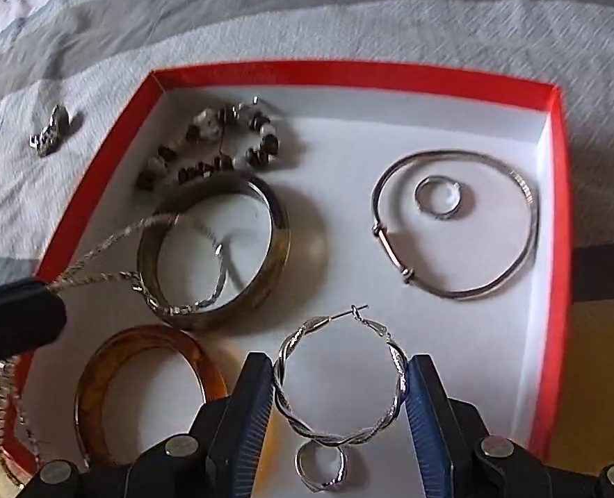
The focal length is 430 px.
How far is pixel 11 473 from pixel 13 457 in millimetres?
34

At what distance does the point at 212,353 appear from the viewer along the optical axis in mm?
169

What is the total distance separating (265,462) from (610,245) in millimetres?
162

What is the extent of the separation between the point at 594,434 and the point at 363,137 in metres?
0.163

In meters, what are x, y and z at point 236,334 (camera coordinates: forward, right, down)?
(0.172, -0.029, 0.035)

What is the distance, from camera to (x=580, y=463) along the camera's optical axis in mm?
112

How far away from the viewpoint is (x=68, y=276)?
183 millimetres

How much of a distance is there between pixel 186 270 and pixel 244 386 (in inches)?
3.85

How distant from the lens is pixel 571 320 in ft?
0.448

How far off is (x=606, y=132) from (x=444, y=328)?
0.420 feet

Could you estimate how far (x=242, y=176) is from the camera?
0.646 ft

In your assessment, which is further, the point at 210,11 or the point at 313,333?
the point at 210,11

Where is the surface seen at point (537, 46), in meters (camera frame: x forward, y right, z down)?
(0.200, 0.130, -0.118)

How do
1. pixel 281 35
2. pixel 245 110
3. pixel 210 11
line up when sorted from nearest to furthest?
1. pixel 245 110
2. pixel 281 35
3. pixel 210 11

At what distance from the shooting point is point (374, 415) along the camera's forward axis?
146 mm

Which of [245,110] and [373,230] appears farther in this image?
[245,110]

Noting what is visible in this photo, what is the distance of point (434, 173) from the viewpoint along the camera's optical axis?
0.596 ft

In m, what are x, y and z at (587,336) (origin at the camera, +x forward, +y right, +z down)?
(0.131, 0.103, 0.032)

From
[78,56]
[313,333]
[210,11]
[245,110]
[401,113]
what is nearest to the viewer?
[313,333]

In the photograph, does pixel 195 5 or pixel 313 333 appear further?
pixel 195 5

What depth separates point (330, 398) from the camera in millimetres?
152

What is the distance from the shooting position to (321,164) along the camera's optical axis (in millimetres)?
198

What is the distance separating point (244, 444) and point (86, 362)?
134mm
